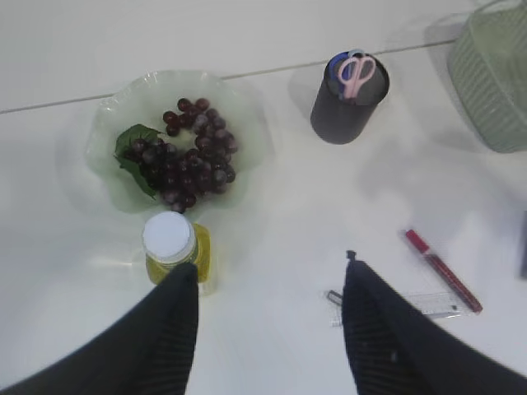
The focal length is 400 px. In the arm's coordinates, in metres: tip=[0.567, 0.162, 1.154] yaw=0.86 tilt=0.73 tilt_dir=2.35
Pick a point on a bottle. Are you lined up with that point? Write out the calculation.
Bottle: pixel (174, 242)
Going straight down, the gripper lands at: (242, 324)
Gap right in the image ≈ -0.060 m
Gap up in the image ≈ 0.055 m
Image right, in the arm's axes = (cos(yaw), sin(yaw)) = (cos(0.86), sin(0.86)) = (0.652, 0.758)
Image up, in the arm's axes = (-sin(yaw), cos(yaw)) = (-0.758, 0.652)
Move = gap right × image right + gap up × image up = -0.060 × (0.652, 0.758) + 0.055 × (-0.758, 0.652) = (-0.081, -0.010) m
Goal = tip + move = (0.567, 0.162) + (-0.081, -0.010) = (0.486, 0.152) m
Distance to move = √((-0.081)² + (-0.010)²) = 0.082 m
Lined up (within 0.02 m)? 0.082 ≥ 0.02, so no
